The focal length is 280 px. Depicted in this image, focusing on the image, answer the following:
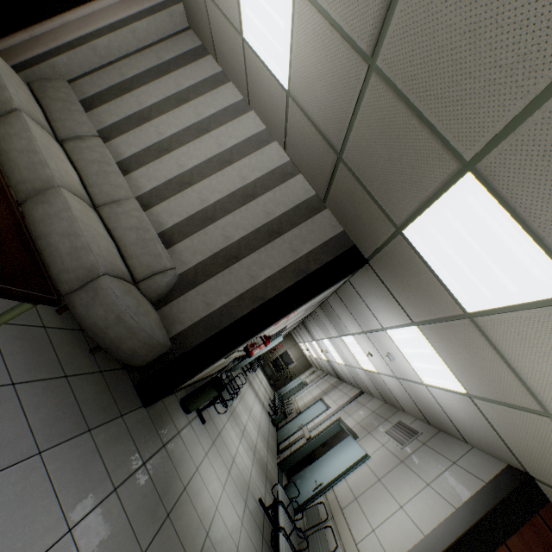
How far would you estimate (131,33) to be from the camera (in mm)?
4371

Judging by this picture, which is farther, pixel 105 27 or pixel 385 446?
pixel 385 446

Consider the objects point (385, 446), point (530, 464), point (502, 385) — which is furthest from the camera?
point (385, 446)

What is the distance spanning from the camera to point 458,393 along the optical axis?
3.53 metres

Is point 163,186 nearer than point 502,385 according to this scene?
No

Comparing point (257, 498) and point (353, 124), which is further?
point (257, 498)

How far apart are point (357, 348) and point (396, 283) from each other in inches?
144

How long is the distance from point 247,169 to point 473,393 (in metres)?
4.08

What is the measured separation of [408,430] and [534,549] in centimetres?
241

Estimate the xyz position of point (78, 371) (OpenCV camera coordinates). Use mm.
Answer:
(-1829, 881, 2551)

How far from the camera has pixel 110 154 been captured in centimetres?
407

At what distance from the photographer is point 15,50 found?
3.85m

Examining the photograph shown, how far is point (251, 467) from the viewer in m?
5.50

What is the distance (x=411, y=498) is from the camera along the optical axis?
382 cm

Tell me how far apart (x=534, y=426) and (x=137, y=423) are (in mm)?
3897

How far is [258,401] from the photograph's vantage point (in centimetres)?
1088

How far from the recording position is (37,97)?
4.00 metres

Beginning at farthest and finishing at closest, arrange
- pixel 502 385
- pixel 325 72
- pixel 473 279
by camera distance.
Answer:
pixel 502 385
pixel 325 72
pixel 473 279

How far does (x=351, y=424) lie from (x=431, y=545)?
4249 millimetres

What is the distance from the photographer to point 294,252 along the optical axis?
12.3ft

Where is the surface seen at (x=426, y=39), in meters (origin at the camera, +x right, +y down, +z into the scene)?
(0.86, -1.35, 1.58)

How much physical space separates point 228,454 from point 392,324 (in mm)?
3568

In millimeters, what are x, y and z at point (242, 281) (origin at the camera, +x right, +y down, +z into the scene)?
(-437, 74, 3631)
